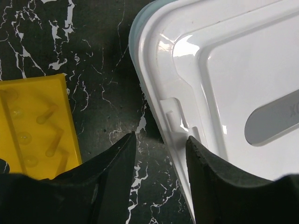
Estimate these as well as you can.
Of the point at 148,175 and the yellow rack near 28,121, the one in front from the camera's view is the yellow rack near 28,121.
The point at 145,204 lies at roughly 0.337 meters from the camera.
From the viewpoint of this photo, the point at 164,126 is 0.143 meters away.
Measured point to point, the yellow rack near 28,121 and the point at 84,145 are 0.075 meters apart.
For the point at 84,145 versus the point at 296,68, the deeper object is the point at 84,145.
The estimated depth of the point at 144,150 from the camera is 0.313 meters.
